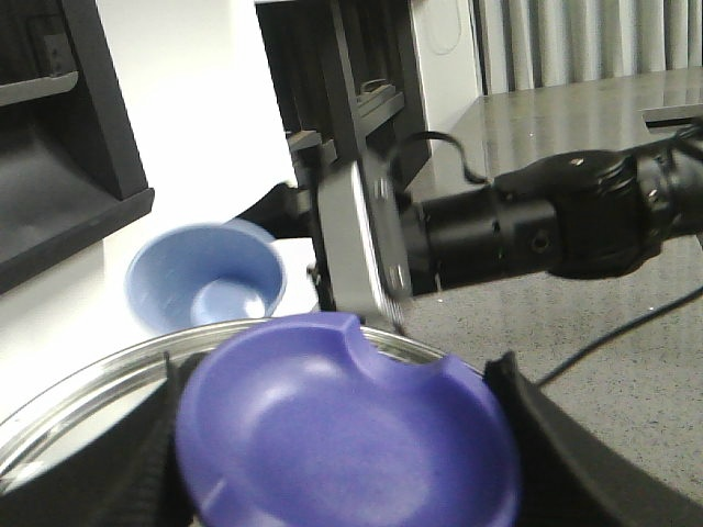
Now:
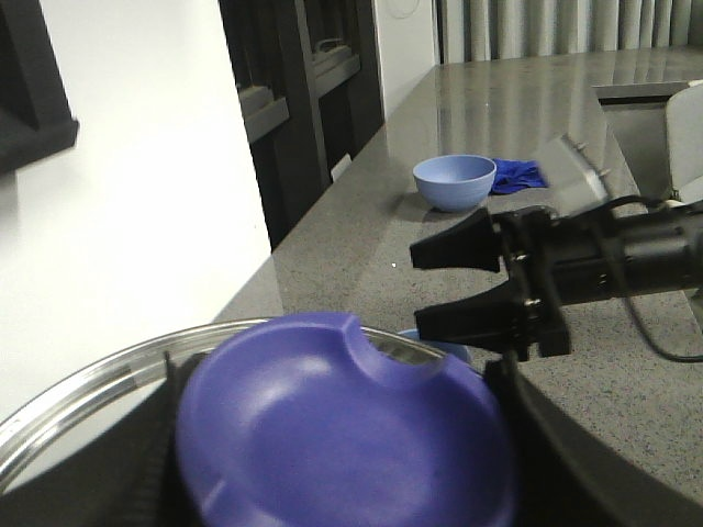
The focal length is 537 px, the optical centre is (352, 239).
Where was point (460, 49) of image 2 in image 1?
[503, 80]
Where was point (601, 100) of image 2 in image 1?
[649, 123]
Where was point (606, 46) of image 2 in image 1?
[654, 67]
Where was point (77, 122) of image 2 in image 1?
[153, 190]
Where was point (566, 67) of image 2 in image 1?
[613, 91]
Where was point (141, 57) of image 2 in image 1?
[203, 125]
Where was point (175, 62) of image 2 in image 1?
[232, 125]
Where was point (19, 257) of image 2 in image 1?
[105, 308]
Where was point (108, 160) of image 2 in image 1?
[177, 218]
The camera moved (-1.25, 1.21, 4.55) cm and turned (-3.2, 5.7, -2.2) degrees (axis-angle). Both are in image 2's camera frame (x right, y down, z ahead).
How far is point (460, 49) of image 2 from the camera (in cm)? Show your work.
Match in image 1: (503, 80)
Lens distortion: small
With the camera's turn undone = (503, 80) rotated by (3.2, -5.7, 2.2) degrees = (455, 56)
Shift in y = 56 − 49 = 7 px, too small to triangulate
Depth ≈ 250.8 cm
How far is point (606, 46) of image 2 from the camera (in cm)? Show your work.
Match in image 1: (654, 67)
Lens distortion: small
With the camera's turn undone = (654, 67) rotated by (3.2, -5.7, 2.2) degrees = (599, 53)
Shift in x = 599 − 606 = -7 px, too small to triangulate
Depth ≈ 228.4 cm
